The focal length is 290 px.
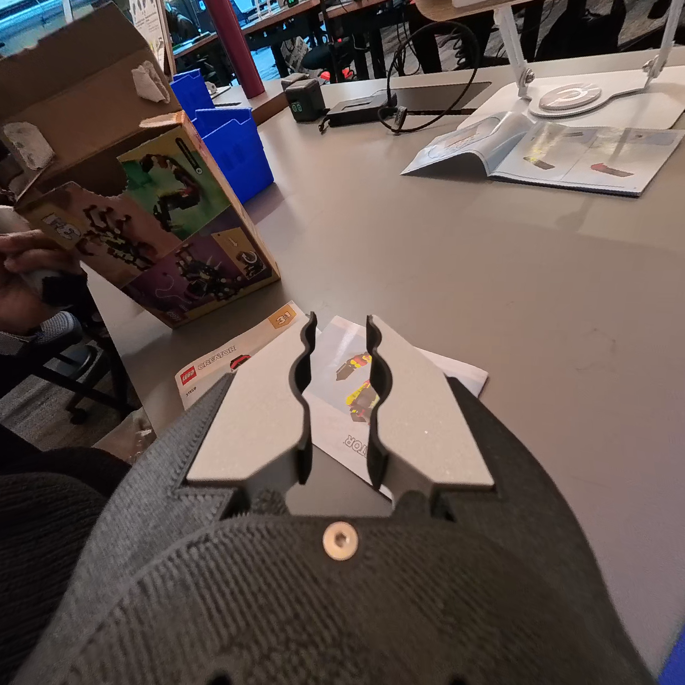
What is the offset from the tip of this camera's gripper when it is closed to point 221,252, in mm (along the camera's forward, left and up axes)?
(133, 120, 75)

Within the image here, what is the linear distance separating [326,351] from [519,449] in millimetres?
189

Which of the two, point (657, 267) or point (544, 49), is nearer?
point (657, 267)

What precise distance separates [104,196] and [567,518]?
330 millimetres

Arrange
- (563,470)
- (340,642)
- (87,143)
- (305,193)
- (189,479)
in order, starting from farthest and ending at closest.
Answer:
(305,193) → (87,143) → (563,470) → (189,479) → (340,642)

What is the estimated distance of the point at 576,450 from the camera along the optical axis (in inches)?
6.24

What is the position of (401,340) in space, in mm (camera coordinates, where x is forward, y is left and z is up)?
(111, -23, 1)

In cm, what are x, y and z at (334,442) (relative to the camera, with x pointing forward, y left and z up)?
(20.1, 0.6, -7.0)

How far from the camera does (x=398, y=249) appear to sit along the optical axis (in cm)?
30.0

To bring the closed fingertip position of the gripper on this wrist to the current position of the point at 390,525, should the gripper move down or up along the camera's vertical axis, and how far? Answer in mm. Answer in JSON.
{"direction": "down", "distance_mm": 48}

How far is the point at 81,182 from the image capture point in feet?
0.73

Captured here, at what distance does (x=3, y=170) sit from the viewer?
233mm

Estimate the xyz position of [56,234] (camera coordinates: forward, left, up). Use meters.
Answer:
(0.236, 0.235, 0.088)

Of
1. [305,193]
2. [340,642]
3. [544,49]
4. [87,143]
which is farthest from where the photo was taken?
[544,49]

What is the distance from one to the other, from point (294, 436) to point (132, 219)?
0.890ft

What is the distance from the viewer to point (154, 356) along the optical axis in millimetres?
315

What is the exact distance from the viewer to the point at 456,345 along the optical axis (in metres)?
0.22

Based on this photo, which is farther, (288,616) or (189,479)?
(189,479)

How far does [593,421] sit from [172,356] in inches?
13.97

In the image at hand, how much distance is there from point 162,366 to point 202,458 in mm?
282

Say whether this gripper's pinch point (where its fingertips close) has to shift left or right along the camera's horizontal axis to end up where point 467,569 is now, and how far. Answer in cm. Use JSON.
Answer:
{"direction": "right", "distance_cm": 2.0}

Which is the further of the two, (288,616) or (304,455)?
(304,455)

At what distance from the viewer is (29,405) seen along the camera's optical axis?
1531 mm

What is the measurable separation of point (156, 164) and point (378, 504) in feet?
0.95

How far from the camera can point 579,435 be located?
0.532ft

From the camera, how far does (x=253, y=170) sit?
18.26 inches

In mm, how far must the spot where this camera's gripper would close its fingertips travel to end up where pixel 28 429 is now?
2049
